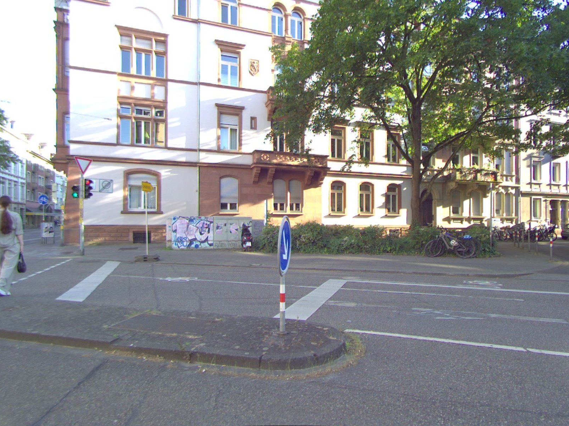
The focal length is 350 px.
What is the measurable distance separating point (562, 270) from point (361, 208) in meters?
16.4

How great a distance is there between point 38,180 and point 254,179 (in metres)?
66.8

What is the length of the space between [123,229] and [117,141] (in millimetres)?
5002

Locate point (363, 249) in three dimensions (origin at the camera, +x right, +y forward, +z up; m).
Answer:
(3.45, 15.25, -1.52)

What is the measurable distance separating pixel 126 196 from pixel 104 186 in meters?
4.99

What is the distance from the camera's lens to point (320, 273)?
10.2m

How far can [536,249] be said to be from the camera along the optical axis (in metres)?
16.6

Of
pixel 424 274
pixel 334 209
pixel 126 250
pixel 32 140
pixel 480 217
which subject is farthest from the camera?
pixel 32 140

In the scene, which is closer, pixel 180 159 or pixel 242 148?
pixel 180 159

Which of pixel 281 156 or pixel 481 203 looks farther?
pixel 481 203

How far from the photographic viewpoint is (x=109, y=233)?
20294 mm

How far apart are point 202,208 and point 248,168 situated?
3.87 m

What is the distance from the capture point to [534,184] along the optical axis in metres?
32.5

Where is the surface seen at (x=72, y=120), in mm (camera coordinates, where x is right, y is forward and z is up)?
(-11916, 19858, 5021)

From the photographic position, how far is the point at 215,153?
22344mm

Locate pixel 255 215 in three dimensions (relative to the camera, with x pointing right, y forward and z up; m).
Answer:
(-1.94, 23.17, -0.18)

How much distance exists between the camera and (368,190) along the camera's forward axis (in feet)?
87.4

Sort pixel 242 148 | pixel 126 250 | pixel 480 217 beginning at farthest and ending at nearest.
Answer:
pixel 480 217, pixel 242 148, pixel 126 250

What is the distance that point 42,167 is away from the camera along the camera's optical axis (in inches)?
2854

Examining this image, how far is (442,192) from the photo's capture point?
1131 inches

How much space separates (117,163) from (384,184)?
733 inches

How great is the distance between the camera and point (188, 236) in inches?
693

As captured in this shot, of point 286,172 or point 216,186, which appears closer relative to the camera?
point 216,186
